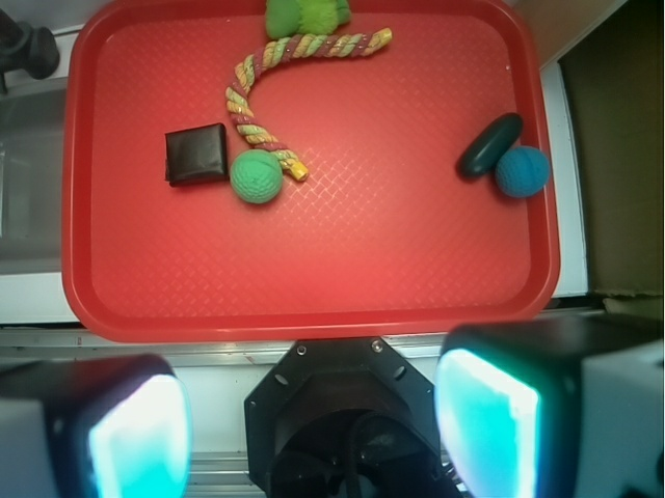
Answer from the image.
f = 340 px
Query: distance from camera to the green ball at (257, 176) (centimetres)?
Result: 25.4 cm.
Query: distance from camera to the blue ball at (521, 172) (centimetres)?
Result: 26.6 cm.
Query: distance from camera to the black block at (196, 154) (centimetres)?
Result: 26.8 cm.
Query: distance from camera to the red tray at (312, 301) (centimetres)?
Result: 28.3 cm.
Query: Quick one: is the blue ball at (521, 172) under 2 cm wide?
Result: No.
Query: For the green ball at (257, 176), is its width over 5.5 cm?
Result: No.
